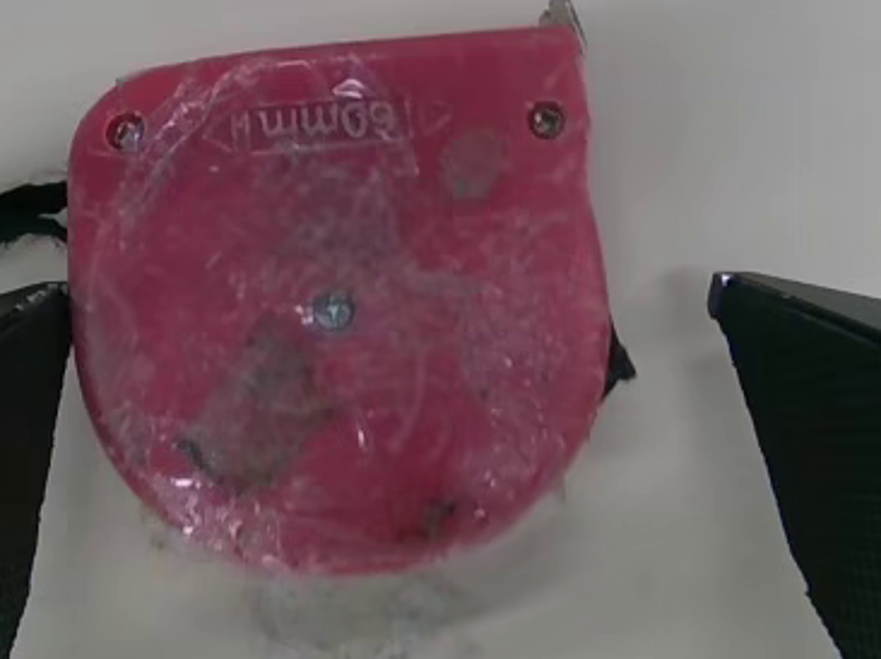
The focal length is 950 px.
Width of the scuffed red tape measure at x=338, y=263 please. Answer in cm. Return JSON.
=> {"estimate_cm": 5.4}
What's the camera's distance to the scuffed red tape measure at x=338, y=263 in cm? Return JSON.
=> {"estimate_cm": 9.5}
